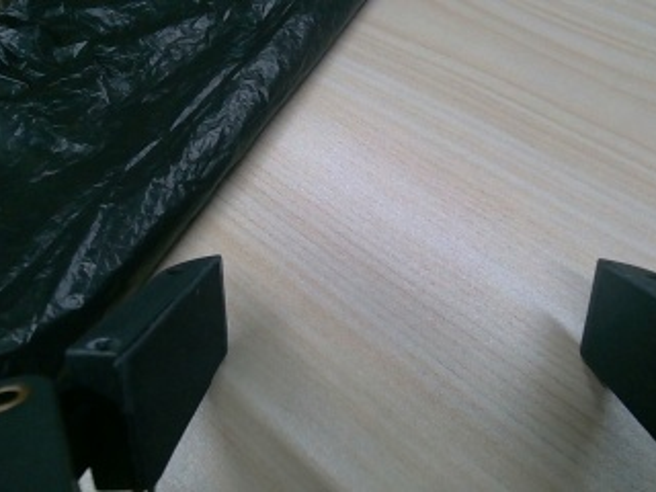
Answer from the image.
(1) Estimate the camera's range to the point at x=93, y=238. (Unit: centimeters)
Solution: 11.4cm
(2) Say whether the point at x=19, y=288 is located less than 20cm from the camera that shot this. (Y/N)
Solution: Y
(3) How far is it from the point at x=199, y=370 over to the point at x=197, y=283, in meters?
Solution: 0.015m
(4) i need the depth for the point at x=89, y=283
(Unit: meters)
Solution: 0.109m
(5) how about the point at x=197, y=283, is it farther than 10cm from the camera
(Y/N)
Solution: N
